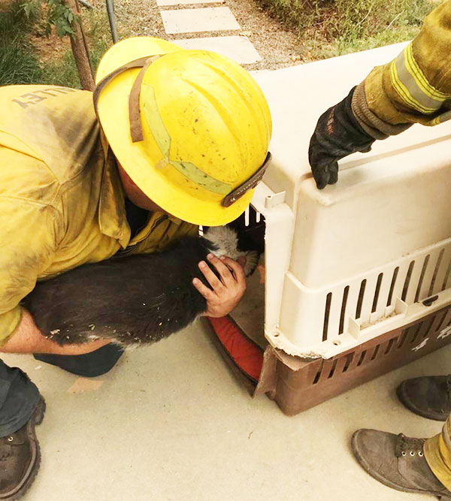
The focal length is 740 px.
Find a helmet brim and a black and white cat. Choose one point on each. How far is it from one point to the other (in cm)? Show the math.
Helmet brim: pixel (142, 155), depth ≈ 115.6 cm
Black and white cat: pixel (131, 292), depth ≈ 130.5 cm
Gap in the image plane ≈ 22.6 cm
Depth gap = 130.5 − 115.6 = 14.9 cm
Distance = √(gap in the image plane² + depth gap²) = √(22.6² + 14.9²) = 27.1 cm
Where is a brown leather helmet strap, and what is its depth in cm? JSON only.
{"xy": [133, 92], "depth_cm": 114.0}
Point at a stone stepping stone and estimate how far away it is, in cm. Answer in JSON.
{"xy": [224, 47], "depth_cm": 281.7}
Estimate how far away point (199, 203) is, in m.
1.20
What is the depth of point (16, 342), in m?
1.26
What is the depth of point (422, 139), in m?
1.25
